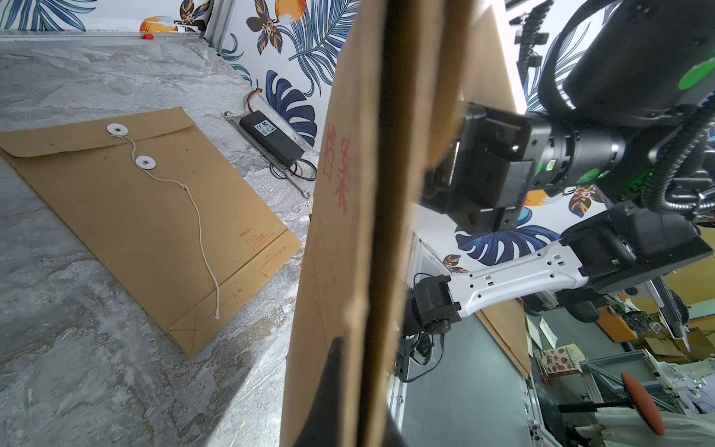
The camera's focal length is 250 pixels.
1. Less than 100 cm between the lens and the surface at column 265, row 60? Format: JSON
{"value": true}
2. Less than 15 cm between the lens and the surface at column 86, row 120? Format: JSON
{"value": false}
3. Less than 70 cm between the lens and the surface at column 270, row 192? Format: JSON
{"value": true}
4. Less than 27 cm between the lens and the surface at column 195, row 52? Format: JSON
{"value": false}
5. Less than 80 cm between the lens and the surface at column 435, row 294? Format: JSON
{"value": true}
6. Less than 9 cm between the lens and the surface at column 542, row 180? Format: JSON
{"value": false}
